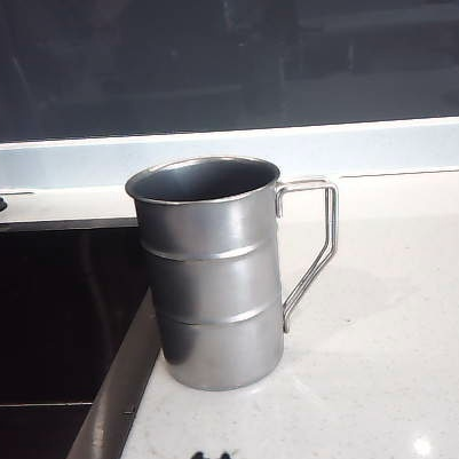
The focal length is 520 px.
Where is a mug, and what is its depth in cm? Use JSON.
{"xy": [208, 211], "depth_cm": 22.4}
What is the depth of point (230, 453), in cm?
23.4
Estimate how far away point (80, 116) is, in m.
0.59
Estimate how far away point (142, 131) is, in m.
0.59
